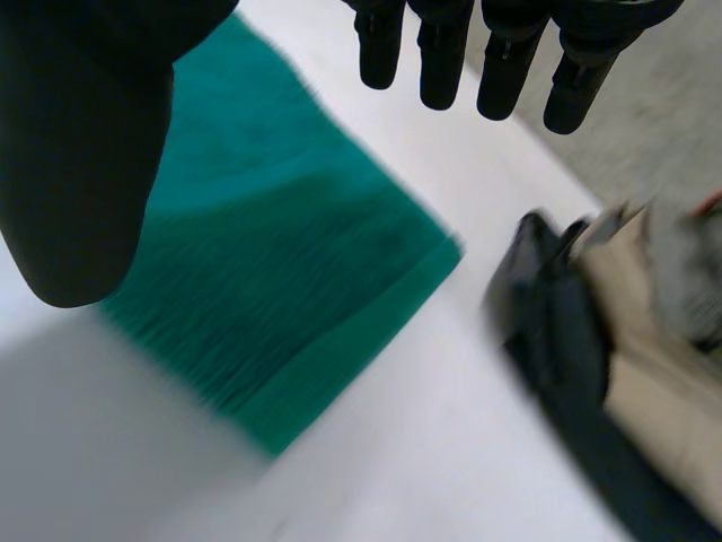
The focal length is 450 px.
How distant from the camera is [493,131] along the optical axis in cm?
50.0

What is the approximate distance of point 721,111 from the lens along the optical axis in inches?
19.62

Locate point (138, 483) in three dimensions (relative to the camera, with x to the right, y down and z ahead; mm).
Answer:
(-60, 60, 121)

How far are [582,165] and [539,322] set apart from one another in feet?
1.510

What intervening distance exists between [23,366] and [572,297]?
21.3 cm

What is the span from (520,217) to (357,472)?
298 millimetres

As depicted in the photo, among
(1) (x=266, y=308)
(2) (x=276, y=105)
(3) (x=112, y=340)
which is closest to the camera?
(3) (x=112, y=340)

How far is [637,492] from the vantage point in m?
0.213

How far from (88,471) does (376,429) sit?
0.327 feet

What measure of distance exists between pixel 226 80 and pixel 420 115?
19.4cm

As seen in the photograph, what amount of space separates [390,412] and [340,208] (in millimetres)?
113

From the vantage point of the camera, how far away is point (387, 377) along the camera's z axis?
7.71 inches

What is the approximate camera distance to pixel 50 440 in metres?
0.116

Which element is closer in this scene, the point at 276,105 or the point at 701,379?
the point at 701,379

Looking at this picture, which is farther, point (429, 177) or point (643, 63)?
point (643, 63)

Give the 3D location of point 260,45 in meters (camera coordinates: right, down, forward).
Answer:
(-0.065, -0.148, 0.296)

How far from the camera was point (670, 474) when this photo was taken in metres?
0.204

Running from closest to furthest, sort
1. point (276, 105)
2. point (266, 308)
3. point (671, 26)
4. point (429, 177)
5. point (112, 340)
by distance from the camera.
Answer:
point (112, 340)
point (266, 308)
point (276, 105)
point (429, 177)
point (671, 26)

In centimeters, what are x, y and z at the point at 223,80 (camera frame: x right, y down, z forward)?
(-7.6, -10.6, 25.1)

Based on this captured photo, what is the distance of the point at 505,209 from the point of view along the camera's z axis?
1.260 feet

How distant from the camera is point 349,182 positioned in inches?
10.41

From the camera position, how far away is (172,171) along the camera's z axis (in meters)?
0.193

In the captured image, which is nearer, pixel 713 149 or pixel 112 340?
pixel 112 340
